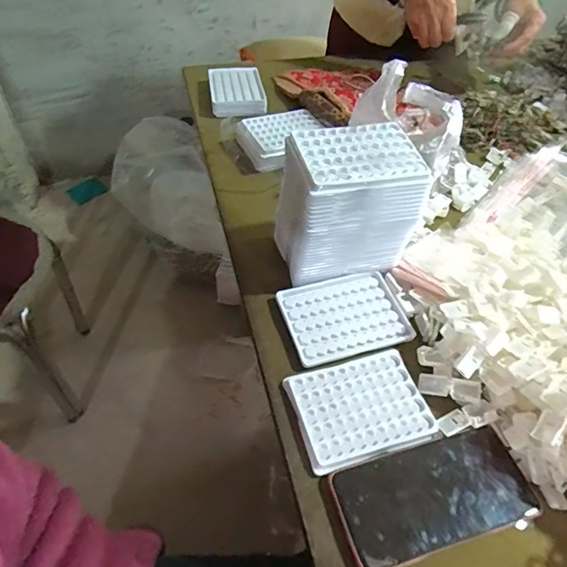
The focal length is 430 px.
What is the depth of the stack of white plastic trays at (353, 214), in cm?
48.8
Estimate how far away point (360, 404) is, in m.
0.413
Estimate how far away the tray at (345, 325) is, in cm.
48.3
